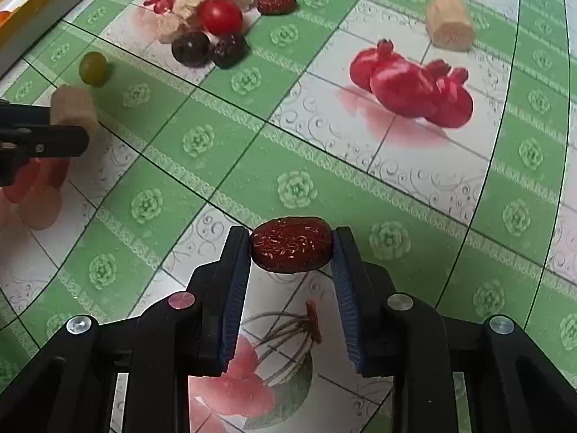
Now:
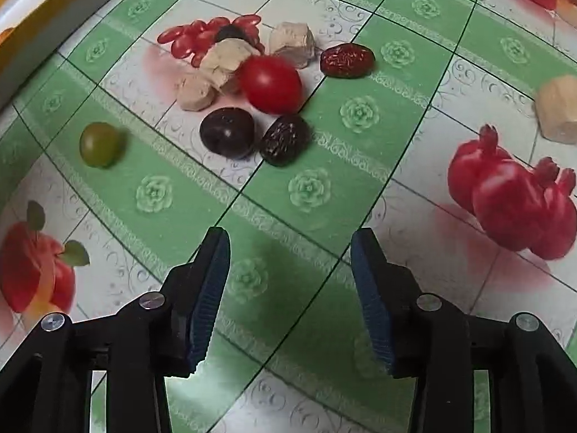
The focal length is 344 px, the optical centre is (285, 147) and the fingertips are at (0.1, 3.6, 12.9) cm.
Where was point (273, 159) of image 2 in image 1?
[221, 62]
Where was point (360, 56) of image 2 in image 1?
out of view
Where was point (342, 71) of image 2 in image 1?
[271, 8]
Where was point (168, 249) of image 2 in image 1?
[143, 128]
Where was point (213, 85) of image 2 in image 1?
[182, 21]
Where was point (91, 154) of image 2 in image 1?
[88, 74]
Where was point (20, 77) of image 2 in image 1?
[29, 40]
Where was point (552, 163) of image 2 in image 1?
[443, 63]
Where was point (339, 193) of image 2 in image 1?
[267, 81]
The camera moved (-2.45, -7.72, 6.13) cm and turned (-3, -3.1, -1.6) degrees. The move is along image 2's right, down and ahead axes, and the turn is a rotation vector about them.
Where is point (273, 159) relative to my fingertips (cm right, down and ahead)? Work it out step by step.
In image 1: (221, 62)
Lens distortion: small
Corrected for the turn = (221, 62) rotated by (3, 3.1, 1.6) degrees = (242, 42)
Shift in y = 42 - 159 = -117 px
Pixels from centre = 42 - 147 = -105 px
Depth = (focal length × move down - pixels from centre × move ahead) / shift = (344 × (-7.72) - (-105) × 6.13) / (-117) = (-2655.68 - (-643.65)) / (-117) = -2012.03 / (-117) = 17.2 cm
Right of the camera = (x - centre x) × depth / focal length = (273 - 285) × 17.2 / 344 = -0.6 cm
Down from the camera = (y - centre y) × depth / focal length = (159 - 147) × 17.2 / 344 = 0.6 cm
Offset = (right, down, depth) - fingertips = (-0.6, 0.6, 17.2) - (0.1, 3.6, 12.9) = (-0.7, -3.0, 4.3) cm
Is that point where the fingertips would close? no
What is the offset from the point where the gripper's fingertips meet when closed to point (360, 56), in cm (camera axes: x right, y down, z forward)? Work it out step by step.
In image 1: out of view, so can't triangulate
Estimated depth ≈ 17.7 cm
Right of the camera ≈ 4.0 cm
Down from the camera ≈ -4.9 cm
Offset = (right, down, depth) - fingertips = (4.0, -4.9, 17.7) - (0.1, 3.6, 12.9) = (3.9, -8.5, 4.8) cm
Is that point where the fingertips would close? no
